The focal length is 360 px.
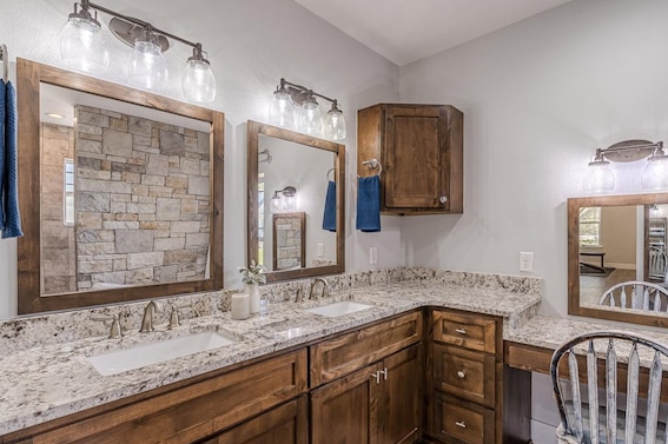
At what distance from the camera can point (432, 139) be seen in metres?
2.46

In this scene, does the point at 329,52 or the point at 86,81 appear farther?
the point at 329,52

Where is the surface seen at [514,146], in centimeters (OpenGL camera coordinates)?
(124, 51, -243)

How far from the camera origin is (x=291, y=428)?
1421mm

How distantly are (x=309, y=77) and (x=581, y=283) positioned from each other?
211cm

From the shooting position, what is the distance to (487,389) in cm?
193

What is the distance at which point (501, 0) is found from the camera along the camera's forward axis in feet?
7.26

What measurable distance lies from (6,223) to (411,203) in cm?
204

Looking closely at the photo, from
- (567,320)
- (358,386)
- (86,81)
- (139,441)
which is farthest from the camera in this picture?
(567,320)

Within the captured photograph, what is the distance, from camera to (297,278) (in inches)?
87.0

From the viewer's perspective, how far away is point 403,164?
8.16ft

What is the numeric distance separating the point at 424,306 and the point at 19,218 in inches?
74.8

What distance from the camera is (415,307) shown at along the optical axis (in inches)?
81.6

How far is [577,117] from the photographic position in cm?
216

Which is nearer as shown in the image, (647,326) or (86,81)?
(86,81)

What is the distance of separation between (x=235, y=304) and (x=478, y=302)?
1363 millimetres

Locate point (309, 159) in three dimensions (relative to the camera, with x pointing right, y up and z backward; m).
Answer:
(-0.16, 0.40, -2.34)

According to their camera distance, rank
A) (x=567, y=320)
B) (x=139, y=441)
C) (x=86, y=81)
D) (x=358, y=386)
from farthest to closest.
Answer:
(x=567, y=320)
(x=358, y=386)
(x=86, y=81)
(x=139, y=441)

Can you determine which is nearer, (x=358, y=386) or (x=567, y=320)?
(x=358, y=386)

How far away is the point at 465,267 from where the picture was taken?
264cm

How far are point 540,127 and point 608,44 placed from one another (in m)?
0.55

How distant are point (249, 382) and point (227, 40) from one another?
1653 mm

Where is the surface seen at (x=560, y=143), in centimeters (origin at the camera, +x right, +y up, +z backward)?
(143, 50, -222)
